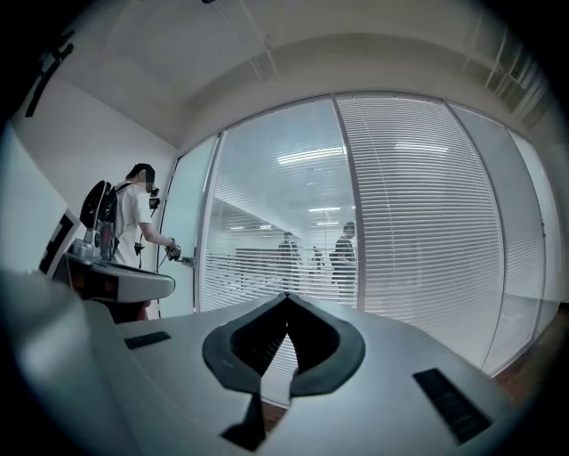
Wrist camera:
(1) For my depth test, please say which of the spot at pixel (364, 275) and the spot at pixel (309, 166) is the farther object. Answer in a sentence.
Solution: Of the spot at pixel (364, 275) and the spot at pixel (309, 166), the camera is farther from the spot at pixel (309, 166).
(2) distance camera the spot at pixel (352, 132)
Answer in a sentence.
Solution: The distance from the camera to the spot at pixel (352, 132) is 69.5 centimetres.
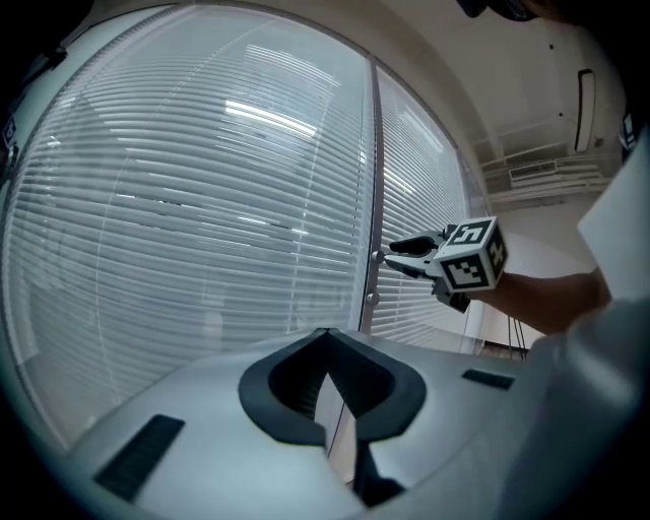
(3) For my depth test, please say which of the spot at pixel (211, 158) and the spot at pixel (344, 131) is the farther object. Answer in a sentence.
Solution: Of the spot at pixel (211, 158) and the spot at pixel (344, 131), the camera is farther from the spot at pixel (344, 131).
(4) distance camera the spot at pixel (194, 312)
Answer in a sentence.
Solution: The distance from the camera to the spot at pixel (194, 312) is 19.0 centimetres.
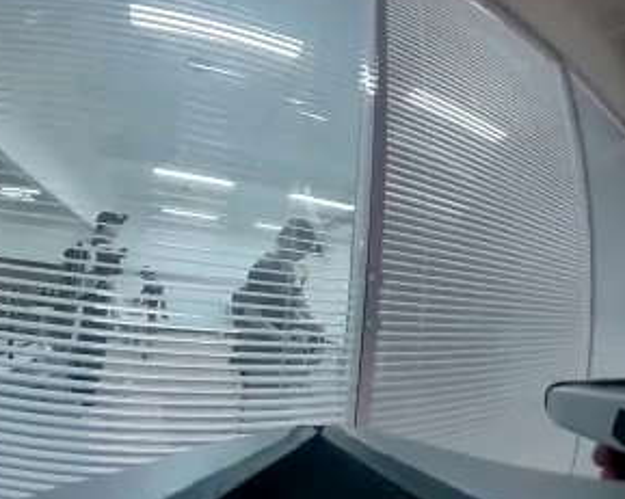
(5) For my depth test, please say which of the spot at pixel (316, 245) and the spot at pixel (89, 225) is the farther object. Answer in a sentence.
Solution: Of the spot at pixel (316, 245) and the spot at pixel (89, 225), the camera is farther from the spot at pixel (316, 245).
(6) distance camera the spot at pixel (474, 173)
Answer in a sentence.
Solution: The distance from the camera to the spot at pixel (474, 173) is 81.1 centimetres.
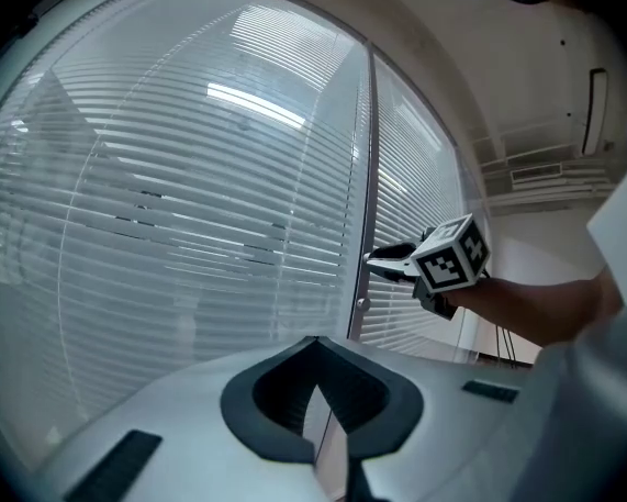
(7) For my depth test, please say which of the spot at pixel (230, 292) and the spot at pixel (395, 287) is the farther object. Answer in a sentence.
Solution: Of the spot at pixel (230, 292) and the spot at pixel (395, 287), the camera is farther from the spot at pixel (395, 287).
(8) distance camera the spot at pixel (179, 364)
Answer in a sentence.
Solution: The distance from the camera to the spot at pixel (179, 364) is 17.3 centimetres.
